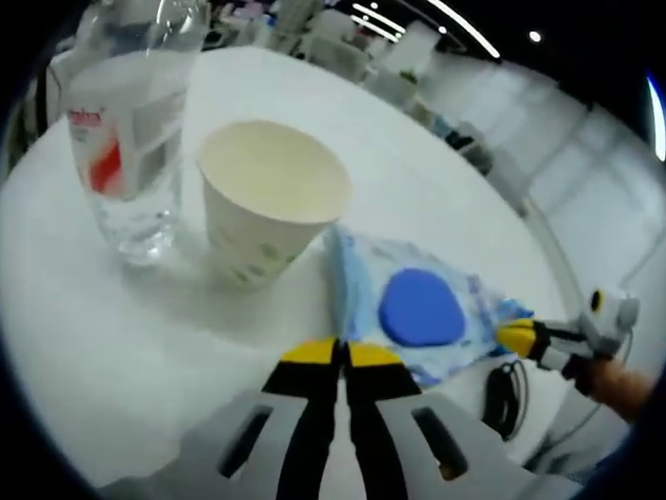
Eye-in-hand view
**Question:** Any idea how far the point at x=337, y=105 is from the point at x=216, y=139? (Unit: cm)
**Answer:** roughly 45.8cm

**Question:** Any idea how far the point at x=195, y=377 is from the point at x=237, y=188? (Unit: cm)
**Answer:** roughly 10.1cm

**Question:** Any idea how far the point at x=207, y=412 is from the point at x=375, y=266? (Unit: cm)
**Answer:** roughly 15.9cm

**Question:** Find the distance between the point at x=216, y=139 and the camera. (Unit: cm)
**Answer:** Approximately 7.7cm.

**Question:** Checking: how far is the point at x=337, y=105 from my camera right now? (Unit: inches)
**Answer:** Looks like 17.1in.

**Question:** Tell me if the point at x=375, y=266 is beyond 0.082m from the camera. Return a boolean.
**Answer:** true

